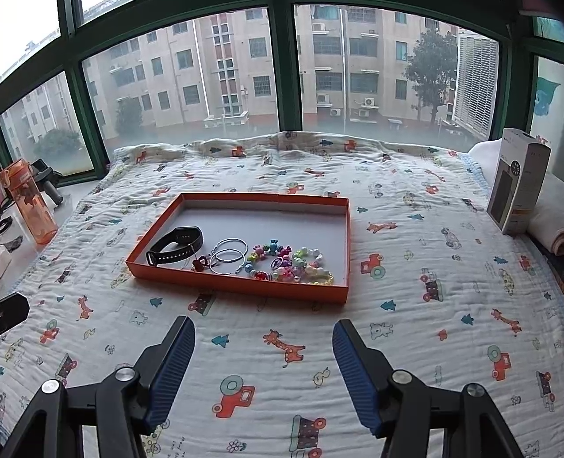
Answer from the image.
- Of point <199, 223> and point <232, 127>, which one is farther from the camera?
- Point <232, 127>
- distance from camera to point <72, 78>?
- 53.2 centimeters
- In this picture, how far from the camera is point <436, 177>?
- 53.1 centimeters
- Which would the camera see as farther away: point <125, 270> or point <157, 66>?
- Point <157, 66>
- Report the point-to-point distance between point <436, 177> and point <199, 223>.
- 50.4 centimeters
